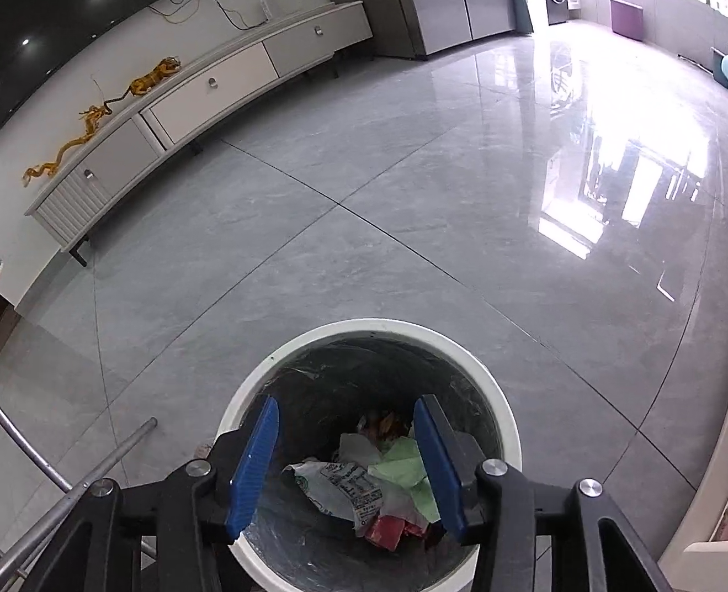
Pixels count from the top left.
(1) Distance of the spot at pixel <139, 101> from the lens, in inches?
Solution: 38.9 inches.
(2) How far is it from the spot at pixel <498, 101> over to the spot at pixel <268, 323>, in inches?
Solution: 42.0 inches.
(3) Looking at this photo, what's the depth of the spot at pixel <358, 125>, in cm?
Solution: 109.1 centimeters.
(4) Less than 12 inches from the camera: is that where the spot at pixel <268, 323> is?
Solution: No.
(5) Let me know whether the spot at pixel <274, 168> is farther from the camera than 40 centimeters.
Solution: Yes.
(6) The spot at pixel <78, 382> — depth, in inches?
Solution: 29.4 inches.
